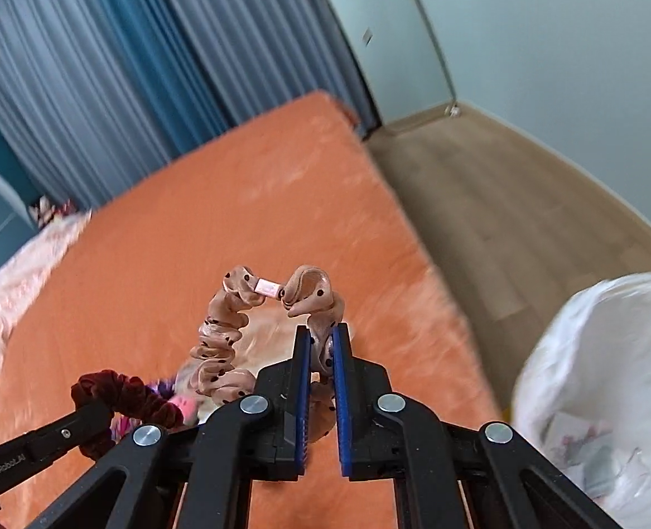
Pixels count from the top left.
Which is the more faraway one, point 180,258 or point 451,27?
Options: point 180,258 | point 451,27
point 451,27
Give me the range from the camera to point 46,180.
Options: 77.3 cm | 183.2 cm | 119.0 cm
183.2 cm
the depth at point 433,227?
Options: 229.6 cm | 832.2 cm | 120.6 cm | 437.2 cm
120.6 cm
Give an estimate of the distance between point 46,180 and point 451,27.
Options: 126.5 cm | 276.3 cm | 603.3 cm
276.3 cm
What's the camera-distance offset of point 513,373 beyond point 385,215?
Options: 5.2 cm | 9.0 cm | 27.4 cm | 15.7 cm
15.7 cm
Find out if point 278,145 is farther than 200 cm from the camera
Options: No | Yes
No
